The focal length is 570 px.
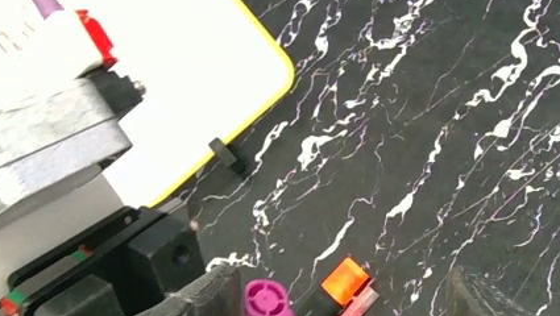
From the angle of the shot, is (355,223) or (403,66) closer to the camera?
(355,223)

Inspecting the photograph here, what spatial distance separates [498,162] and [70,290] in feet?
1.223

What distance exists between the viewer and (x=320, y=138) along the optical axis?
22.62 inches

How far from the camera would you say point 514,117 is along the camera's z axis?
47.7cm

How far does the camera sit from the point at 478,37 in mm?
543

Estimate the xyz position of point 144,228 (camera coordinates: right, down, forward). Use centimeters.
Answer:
(-4.7, 2.5, 20.9)

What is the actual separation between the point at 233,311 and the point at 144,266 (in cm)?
7.2

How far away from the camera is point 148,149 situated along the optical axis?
598mm

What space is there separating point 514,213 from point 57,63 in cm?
35.8

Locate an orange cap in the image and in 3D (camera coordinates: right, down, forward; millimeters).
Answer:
(341,287), at (51, 105, 455)

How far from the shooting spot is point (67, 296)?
0.597 feet

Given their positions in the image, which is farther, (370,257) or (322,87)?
(322,87)

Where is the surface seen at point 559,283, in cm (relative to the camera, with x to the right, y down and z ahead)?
(20.3, 9.1, 38.4)

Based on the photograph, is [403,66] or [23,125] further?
[403,66]

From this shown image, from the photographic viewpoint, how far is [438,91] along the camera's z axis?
533 millimetres

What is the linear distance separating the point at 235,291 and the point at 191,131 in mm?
467

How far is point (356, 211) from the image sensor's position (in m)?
0.508

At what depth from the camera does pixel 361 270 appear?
0.458 metres
